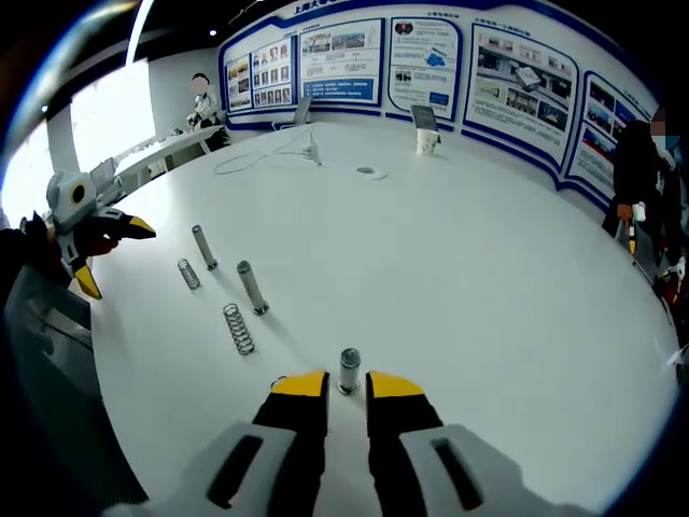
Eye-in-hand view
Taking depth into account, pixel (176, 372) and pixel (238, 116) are 183.2 in apart.
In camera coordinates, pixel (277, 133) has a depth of 34.6 in.
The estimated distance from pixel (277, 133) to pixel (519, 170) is 74.3 in.
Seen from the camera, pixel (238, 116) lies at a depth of 127.2 in.
